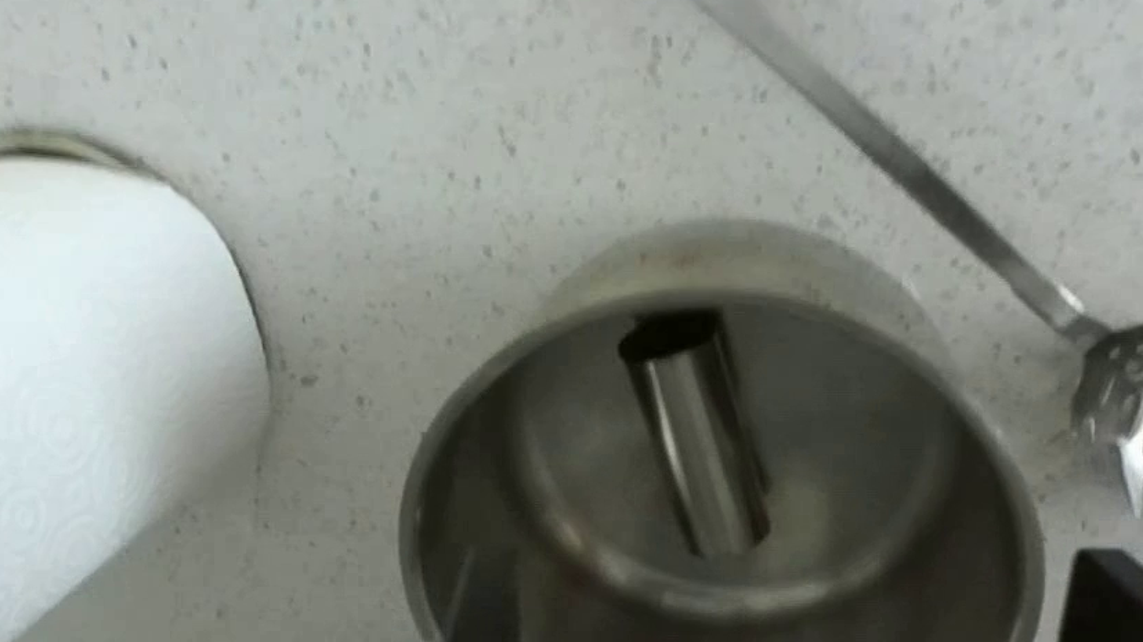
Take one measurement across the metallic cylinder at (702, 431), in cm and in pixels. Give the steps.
Real span ≈ 2.9 cm
Endpoints: (657, 444), (743, 421)
Span in pixels = √((743 - 657)² + (444 - 421)²) = 89 px
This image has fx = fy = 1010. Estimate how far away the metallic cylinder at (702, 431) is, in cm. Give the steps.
Depth = focal length · real span / span in pixels = 1010 · 2.9 / 89 = 32.9 cm
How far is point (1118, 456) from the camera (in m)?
0.309
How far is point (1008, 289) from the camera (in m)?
0.323
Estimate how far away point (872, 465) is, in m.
0.355
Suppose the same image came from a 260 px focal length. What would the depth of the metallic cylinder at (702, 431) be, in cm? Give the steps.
Depth = focal length · real span / span in pixels = 260 · 2.9 / 89 = 8.5 cm
